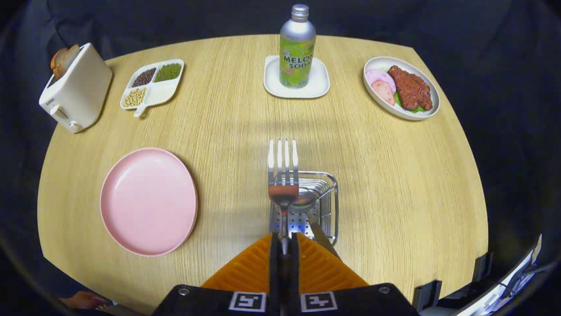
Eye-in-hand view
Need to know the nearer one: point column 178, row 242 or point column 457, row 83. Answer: point column 178, row 242
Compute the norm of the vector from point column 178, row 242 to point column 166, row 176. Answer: 130 millimetres
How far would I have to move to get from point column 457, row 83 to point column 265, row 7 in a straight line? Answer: 765 millimetres
